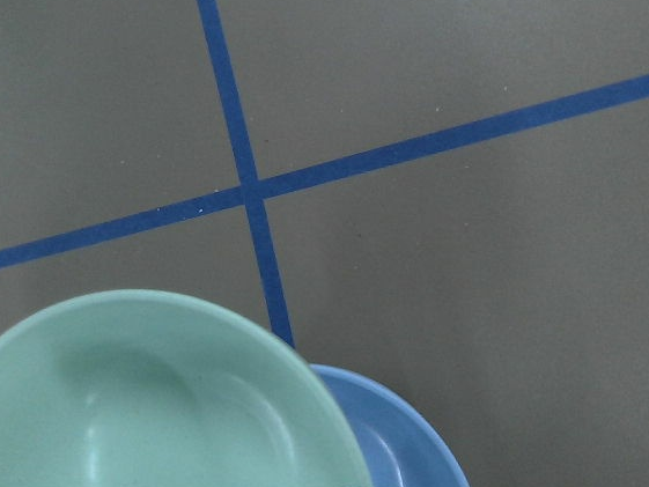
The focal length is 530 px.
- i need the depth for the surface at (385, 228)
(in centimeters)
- Around 25.8 centimeters
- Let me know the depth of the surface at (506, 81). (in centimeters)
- Around 24.9 centimeters
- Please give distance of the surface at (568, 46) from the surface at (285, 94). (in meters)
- Around 0.136 meters
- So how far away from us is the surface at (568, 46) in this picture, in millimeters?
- Around 244 millimeters
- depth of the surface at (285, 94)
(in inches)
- Around 10.6 inches
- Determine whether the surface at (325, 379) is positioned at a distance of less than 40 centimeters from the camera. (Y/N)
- Y
